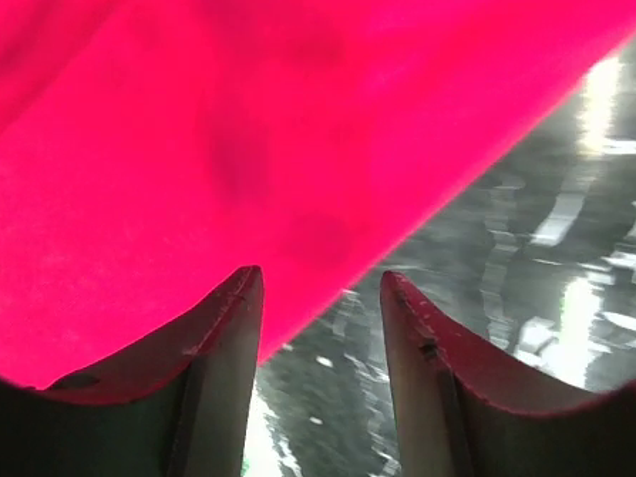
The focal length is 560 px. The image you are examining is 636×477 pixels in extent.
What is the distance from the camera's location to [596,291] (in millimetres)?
190

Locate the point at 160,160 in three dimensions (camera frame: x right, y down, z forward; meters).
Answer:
(-0.046, -0.023, 0.160)

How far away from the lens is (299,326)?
0.620ft

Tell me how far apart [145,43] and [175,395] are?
107 mm

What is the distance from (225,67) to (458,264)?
95 mm

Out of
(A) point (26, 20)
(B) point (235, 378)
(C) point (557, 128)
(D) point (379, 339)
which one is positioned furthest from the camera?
(D) point (379, 339)

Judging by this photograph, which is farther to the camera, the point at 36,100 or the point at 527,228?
the point at 527,228

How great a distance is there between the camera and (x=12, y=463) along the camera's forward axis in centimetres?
4.0

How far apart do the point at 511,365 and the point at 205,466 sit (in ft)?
0.160

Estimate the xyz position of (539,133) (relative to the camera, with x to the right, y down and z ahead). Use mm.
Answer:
(65, -31, 159)

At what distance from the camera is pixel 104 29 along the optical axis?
0.466ft

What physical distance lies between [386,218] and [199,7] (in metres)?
0.080

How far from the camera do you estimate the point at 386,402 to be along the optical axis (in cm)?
21.1

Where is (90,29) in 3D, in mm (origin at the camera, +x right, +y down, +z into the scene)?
(-59, -54, 141)

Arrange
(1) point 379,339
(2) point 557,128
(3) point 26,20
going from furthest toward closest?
(1) point 379,339
(2) point 557,128
(3) point 26,20

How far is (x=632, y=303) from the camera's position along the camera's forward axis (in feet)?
0.639

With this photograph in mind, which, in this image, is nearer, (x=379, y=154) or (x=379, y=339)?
(x=379, y=154)

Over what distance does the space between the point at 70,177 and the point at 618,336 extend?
0.194m

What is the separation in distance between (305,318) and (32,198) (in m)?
0.091

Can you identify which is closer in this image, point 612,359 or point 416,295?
point 416,295

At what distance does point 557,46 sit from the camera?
0.148 meters

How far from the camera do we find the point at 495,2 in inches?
5.58

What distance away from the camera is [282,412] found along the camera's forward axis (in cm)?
20.9
